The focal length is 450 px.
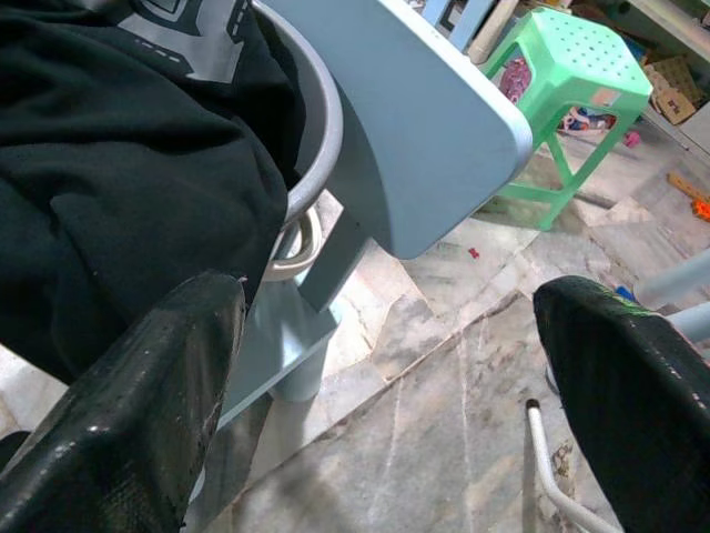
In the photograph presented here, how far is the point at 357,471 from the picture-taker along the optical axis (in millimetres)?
740

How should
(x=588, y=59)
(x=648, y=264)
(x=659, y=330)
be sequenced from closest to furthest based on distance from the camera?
(x=659, y=330), (x=588, y=59), (x=648, y=264)

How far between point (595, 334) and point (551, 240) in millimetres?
1108

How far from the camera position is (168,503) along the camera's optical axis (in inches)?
2.64

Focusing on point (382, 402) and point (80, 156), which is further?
point (382, 402)

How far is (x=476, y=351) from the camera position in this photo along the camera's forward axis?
2.950 feet

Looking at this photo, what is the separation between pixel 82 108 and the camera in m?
0.249

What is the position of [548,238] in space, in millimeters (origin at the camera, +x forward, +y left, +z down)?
(1093, -474, -66)

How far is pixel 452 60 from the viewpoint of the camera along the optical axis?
325 mm

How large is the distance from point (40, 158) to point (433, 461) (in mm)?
744

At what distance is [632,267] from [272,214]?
114.0 cm

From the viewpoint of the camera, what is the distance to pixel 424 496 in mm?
747

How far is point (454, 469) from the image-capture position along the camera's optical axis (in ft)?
2.559

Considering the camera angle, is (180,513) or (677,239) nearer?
(180,513)

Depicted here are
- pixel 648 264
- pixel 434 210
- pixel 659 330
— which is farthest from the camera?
pixel 648 264

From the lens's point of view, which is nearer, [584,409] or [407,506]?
[584,409]

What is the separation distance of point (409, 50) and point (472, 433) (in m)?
0.698

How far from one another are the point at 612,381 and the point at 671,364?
1.1cm

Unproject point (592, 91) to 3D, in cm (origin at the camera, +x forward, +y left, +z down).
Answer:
(84.0, -45.1, -33.2)

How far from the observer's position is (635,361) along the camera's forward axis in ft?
0.219

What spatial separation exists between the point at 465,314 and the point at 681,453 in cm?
89.5

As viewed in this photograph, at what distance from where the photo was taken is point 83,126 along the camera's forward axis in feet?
0.798

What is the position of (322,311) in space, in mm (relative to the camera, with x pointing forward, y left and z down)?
(547, 43, 58)
